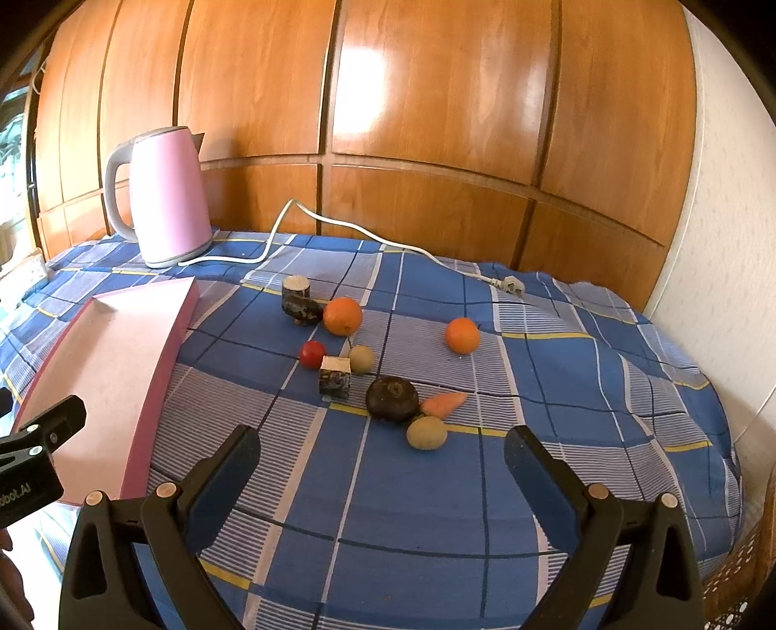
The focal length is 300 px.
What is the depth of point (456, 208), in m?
0.487
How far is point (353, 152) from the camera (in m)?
0.452
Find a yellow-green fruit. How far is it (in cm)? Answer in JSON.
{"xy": [427, 434], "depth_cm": 20.3}
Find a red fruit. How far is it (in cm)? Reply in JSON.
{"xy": [311, 355], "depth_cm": 26.1}
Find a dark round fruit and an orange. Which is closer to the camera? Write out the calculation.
Dark round fruit: at (392, 397), depth ≈ 22.5 cm
Orange: at (461, 335), depth ≈ 29.5 cm
Depths: 22.5 < 29.5
Closer: dark round fruit
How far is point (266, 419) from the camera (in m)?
0.215
